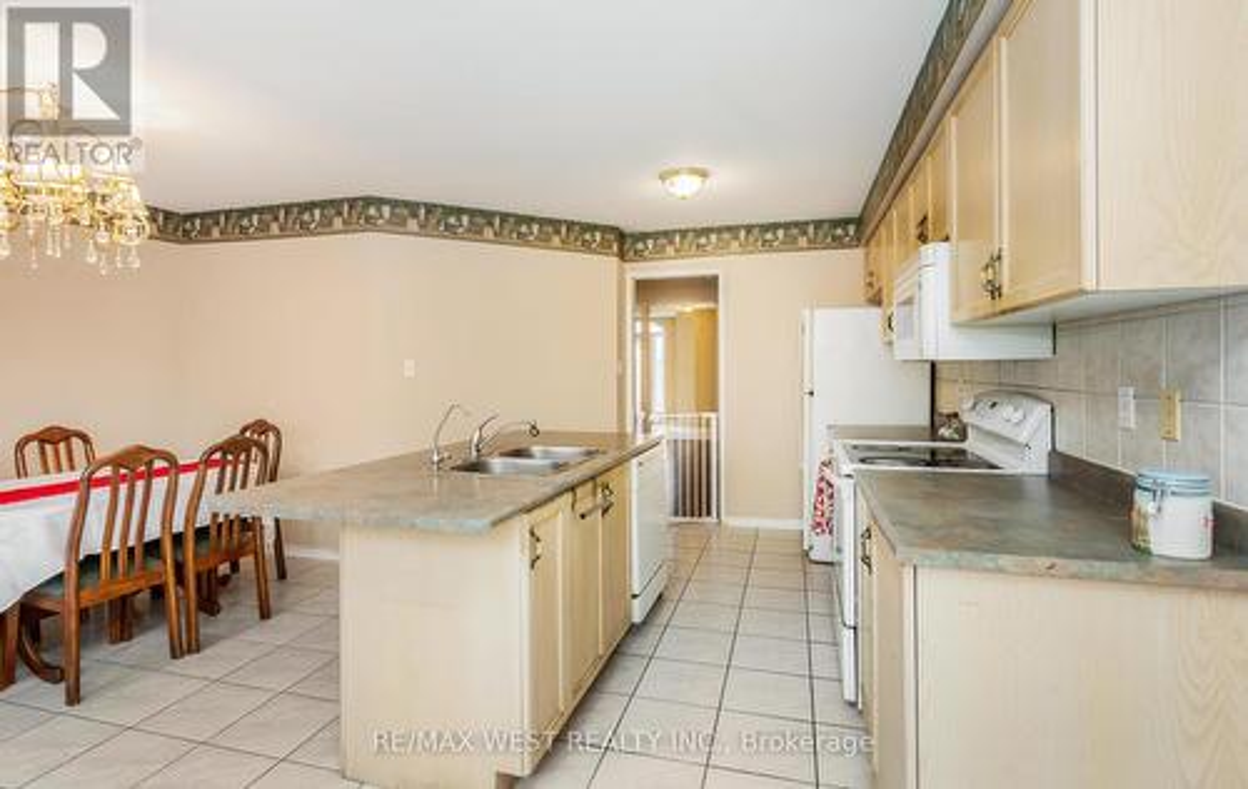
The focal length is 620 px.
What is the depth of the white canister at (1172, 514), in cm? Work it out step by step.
Endpoints: (1173, 471), (1174, 559)
Real span ~ 15.6 cm
Span in the image = sqrt((1174 - 1173)**2 + (559 - 471)**2) = 88 px
Depth = focal length * real span / span in the image = 620 * 15.6 / 88 = 109.9 cm
